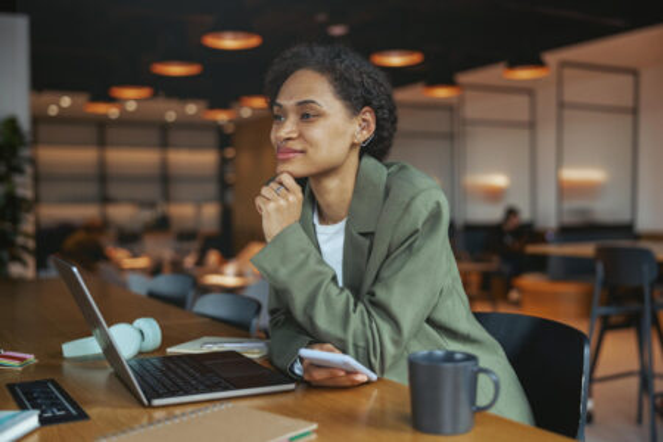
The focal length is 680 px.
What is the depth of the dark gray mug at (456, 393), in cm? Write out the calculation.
Endpoints: (409, 391), (499, 391)
Physical span ≈ 11.9 cm
Span in the image = 499 - 409 = 90 px
Depth = focal length × physical span / span in the image = 680 × 11.9 / 90 = 89.9 cm
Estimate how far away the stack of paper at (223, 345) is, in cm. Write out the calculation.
Endpoints: (168, 347), (267, 352)
Physical span ≈ 21.5 cm
Span in the image = √((267 - 168)² + (352 - 347)²) = 99 px
Depth = focal length × physical span / span in the image = 680 × 21.5 / 99 = 147.7 cm
